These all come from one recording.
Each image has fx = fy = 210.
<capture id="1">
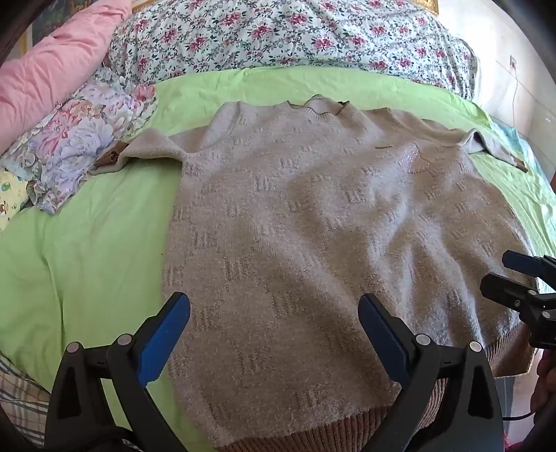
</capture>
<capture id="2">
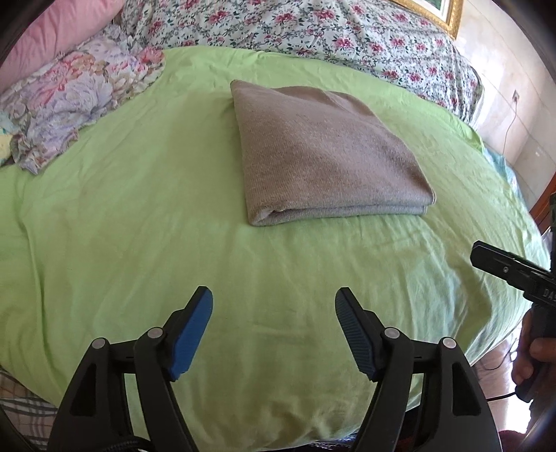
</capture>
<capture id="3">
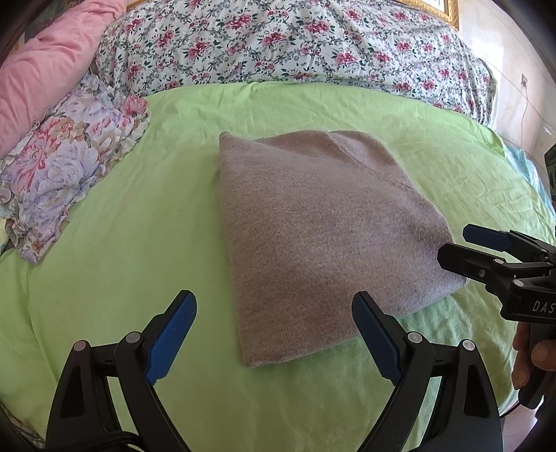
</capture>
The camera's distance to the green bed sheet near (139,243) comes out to 22.8 centimeters.
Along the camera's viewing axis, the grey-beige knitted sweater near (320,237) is 17.3 centimeters out.
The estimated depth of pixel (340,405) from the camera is 12.1 centimeters.
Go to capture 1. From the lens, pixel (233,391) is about 11.6 centimeters away.
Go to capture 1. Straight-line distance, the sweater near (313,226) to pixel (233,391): 15.8 centimeters.
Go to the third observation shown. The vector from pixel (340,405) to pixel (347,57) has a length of 61.0 centimeters.
